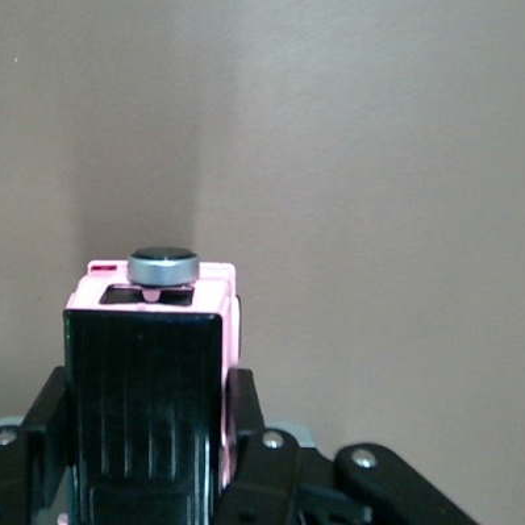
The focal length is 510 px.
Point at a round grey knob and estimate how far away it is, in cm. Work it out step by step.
Location: (154, 265)
Edges: (128, 267), (198, 267)
Apparent size = 198 - 128 = 70 px
Physical size ~ 2.0 cm
Depth = focal length * physical size / apparent size = 510 * 2.0 / 70 = 14.6 cm
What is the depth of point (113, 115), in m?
0.23
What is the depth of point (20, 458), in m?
0.11
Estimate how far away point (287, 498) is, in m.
0.09
